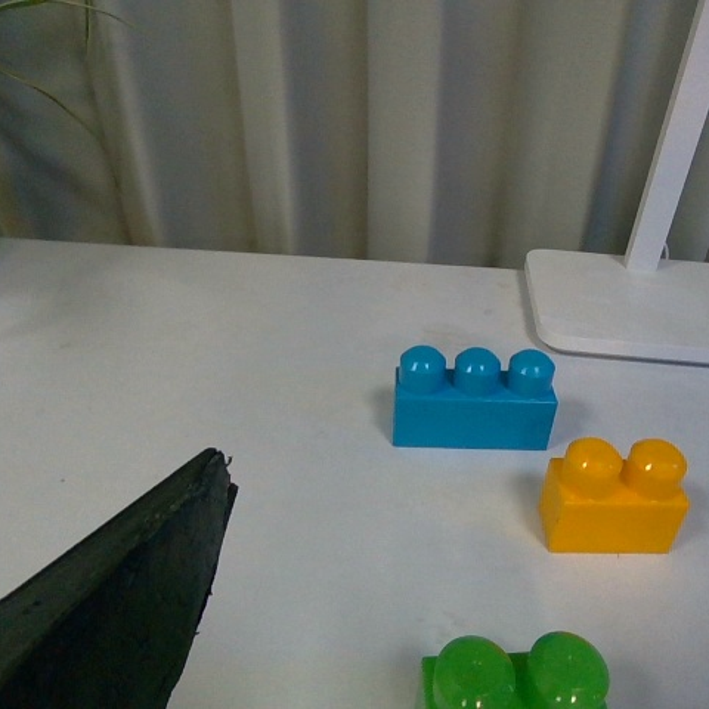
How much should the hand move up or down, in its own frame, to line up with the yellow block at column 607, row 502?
down 0.133 meters
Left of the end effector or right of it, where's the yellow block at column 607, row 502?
right
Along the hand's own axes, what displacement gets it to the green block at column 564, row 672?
right 0.041 meters, then down 0.119 meters, then forward 0.038 meters
